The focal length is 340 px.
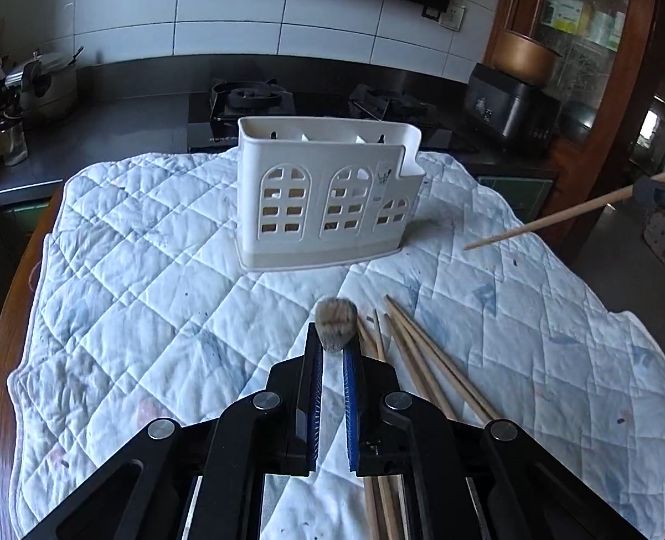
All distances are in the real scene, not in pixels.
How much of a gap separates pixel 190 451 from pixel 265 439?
18 millimetres

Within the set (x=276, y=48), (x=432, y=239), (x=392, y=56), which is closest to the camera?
(x=432, y=239)

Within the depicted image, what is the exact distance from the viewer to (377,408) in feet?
0.262

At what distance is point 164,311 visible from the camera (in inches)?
11.23

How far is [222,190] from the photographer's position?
17.43 inches

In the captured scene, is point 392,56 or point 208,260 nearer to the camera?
point 208,260

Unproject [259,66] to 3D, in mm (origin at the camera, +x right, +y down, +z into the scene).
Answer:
(-221, -608, 882)

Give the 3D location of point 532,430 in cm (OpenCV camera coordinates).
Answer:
(18.1, 15.1, 24.9)

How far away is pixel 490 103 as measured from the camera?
879 mm

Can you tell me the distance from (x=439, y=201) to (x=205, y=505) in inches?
21.05

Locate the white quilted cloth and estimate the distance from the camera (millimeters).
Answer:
[137,276], 307 millimeters

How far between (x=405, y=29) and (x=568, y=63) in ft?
2.025

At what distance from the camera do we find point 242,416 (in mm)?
72

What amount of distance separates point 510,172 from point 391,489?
2.967 feet

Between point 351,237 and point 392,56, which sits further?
point 392,56

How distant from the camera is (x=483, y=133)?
945 mm

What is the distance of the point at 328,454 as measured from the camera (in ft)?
0.722

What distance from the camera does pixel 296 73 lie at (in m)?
0.934
